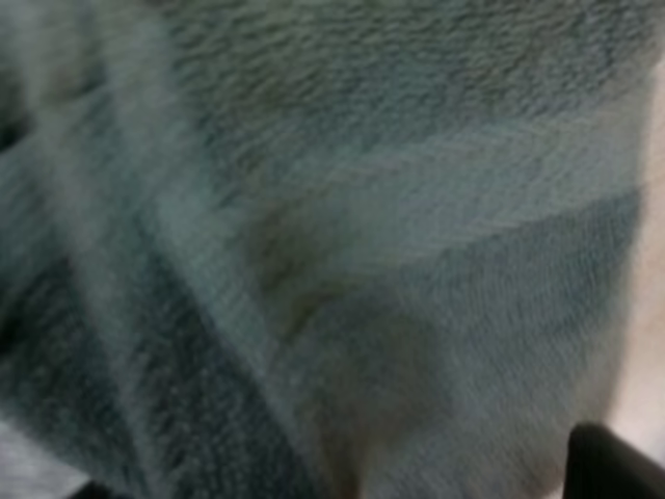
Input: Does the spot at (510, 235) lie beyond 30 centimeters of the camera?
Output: no
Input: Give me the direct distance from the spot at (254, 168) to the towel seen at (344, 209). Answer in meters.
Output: roughly 0.020 meters
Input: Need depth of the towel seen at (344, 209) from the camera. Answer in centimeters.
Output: roughly 11.3 centimeters
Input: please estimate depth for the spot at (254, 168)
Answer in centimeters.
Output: roughly 10.0 centimeters
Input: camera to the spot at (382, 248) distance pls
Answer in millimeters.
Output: roughly 119 millimeters
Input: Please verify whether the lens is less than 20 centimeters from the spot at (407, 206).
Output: yes
